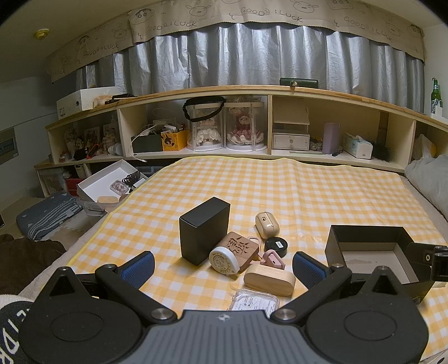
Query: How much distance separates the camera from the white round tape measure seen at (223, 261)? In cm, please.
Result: Its depth is about 35.8 cm.
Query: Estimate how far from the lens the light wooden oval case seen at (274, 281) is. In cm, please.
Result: That's 31.4 cm.
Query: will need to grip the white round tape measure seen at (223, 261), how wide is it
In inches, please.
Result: Just about 2.3 in.
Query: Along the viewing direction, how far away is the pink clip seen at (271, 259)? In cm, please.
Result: It's 36.1 cm away.
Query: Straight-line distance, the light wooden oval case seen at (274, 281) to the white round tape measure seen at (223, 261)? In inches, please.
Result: Close to 3.8 in.
